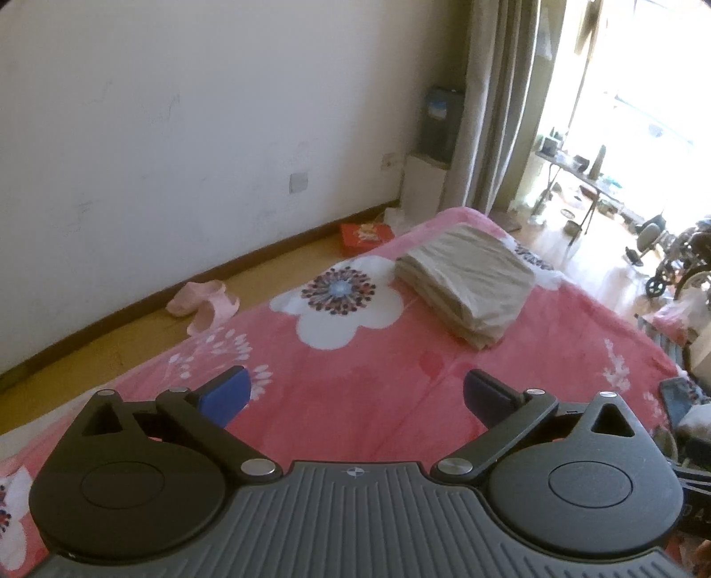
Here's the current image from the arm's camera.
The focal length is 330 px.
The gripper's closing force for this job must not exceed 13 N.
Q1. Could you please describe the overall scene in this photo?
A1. A gripper with two dark fingers is held over a bed with a pink flowered cover, and a folded beige item of fabric lies on it. A pale wall and a strip of wooden floor with pink slippers are on the left. Grey curtains hang at the back, and a bright, cluttered area with a small table and a wheelchair-like object is on the right.

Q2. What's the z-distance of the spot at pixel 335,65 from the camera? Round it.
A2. around 102 centimeters

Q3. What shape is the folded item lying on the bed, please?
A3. Roughly rectangular

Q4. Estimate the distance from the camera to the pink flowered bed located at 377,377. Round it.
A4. around 46 centimeters

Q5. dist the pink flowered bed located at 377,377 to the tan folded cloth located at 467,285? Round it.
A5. around 24 centimeters

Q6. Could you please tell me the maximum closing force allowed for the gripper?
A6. 13 N

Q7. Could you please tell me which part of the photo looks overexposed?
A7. The upper right

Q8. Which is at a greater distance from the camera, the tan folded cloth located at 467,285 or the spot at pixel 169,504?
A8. the tan folded cloth located at 467,285

